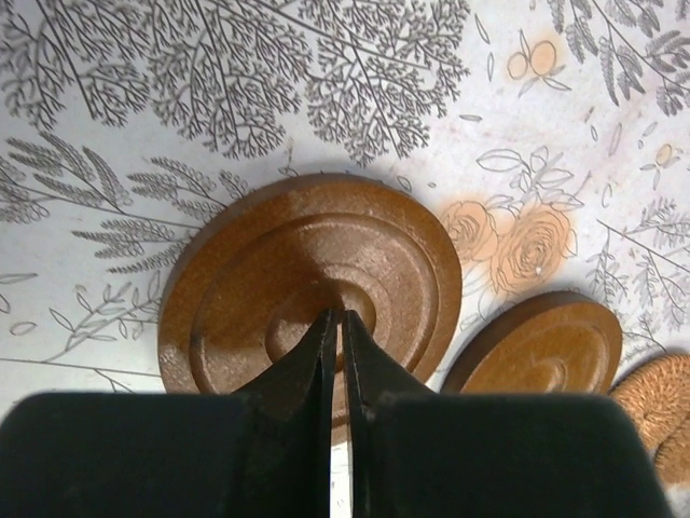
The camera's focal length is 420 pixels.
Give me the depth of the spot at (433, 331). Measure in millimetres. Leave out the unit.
164

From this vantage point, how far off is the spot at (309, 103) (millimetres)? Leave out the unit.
122

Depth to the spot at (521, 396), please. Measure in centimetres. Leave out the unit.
3.5

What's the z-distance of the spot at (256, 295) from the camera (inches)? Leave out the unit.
5.3

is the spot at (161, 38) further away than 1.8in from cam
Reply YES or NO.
YES.

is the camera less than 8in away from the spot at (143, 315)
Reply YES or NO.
YES.

